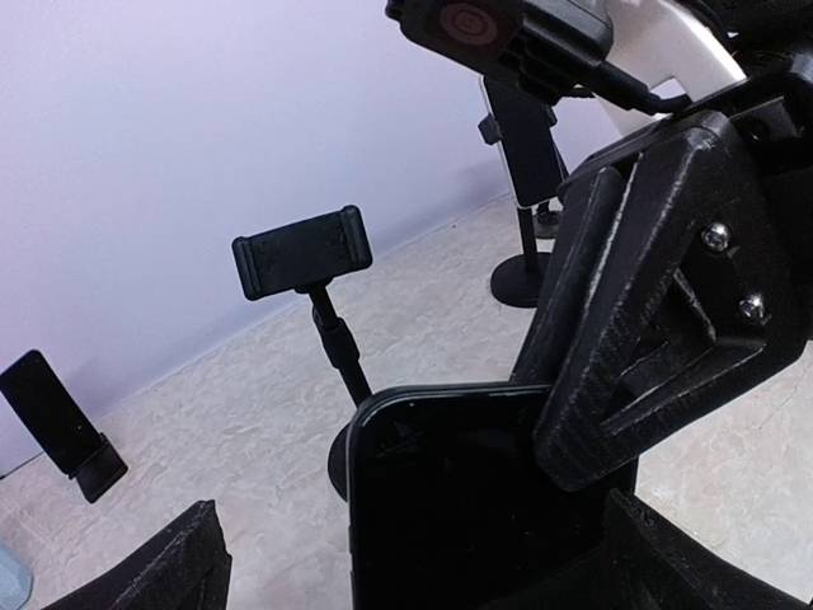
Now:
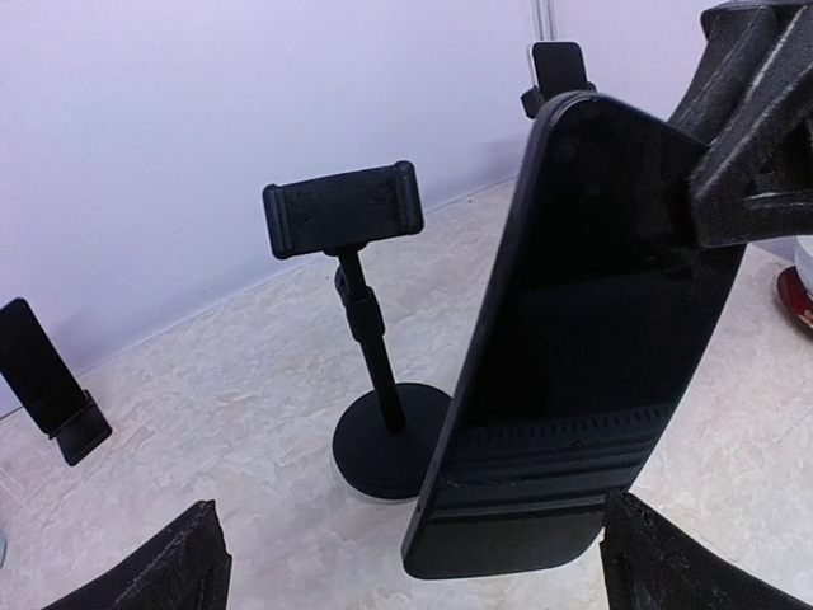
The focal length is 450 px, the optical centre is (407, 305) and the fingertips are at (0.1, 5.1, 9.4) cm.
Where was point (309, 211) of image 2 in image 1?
[274, 256]
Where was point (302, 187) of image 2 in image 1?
[267, 236]
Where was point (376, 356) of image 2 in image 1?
[356, 381]
